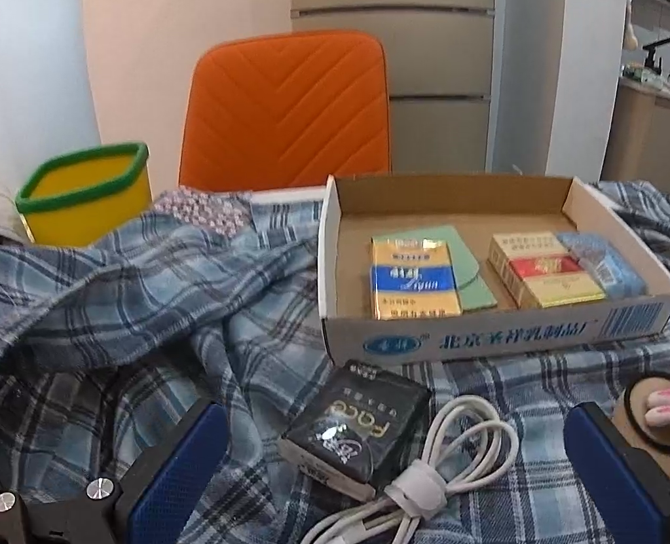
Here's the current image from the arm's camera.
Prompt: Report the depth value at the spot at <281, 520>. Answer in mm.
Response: Depth: 147 millimeters.

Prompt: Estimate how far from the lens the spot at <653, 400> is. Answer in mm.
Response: Close to 150 millimeters.

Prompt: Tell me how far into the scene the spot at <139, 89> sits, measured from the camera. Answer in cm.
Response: That's 135.8 centimeters.

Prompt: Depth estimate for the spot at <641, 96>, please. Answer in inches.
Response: Looks like 37.7 inches.

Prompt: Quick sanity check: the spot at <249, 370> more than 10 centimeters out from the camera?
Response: yes

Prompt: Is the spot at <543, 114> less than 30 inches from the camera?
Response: no

